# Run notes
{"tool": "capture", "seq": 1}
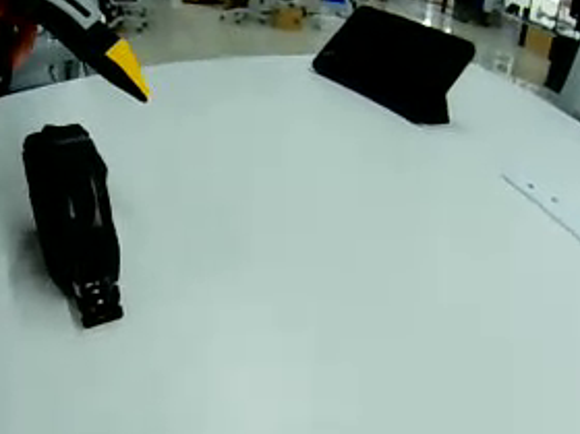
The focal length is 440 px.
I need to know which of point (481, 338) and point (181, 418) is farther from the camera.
The farther one is point (481, 338).
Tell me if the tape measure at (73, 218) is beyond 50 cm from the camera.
No.
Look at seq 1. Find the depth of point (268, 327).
Point (268, 327) sits about 23.2 cm away.
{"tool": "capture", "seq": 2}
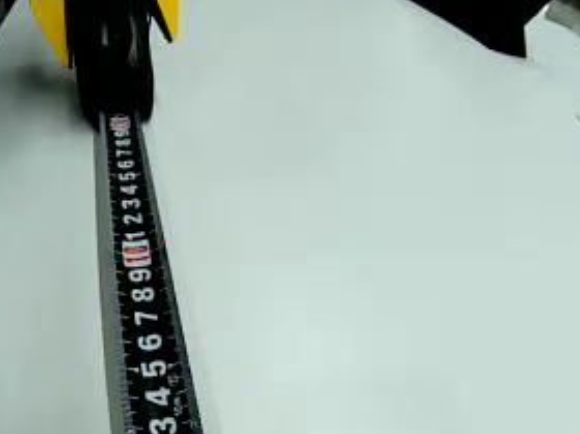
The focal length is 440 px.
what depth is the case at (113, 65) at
Estimated at 22.7 cm.
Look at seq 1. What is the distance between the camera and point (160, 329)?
Approximately 22.0 cm.
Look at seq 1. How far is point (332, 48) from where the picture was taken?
Maybe 66.5 cm.
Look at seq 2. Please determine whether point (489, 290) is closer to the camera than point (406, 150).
Yes.
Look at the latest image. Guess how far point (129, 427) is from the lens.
Around 11.4 cm.
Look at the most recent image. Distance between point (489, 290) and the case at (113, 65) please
22.9 cm
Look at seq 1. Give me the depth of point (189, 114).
It's 45.8 cm away.
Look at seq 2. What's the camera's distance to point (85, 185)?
Approximately 19.3 cm.
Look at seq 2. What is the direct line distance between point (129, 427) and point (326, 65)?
approx 27.8 cm
